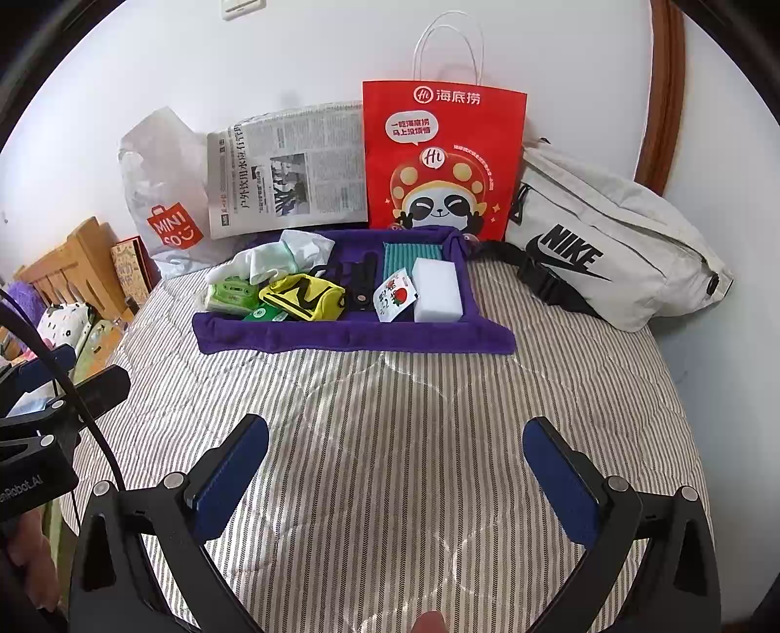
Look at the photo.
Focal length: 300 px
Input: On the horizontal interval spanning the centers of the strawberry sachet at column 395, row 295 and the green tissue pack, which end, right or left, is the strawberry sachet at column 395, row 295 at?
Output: Right
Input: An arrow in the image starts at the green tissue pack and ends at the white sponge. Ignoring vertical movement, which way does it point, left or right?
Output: Right
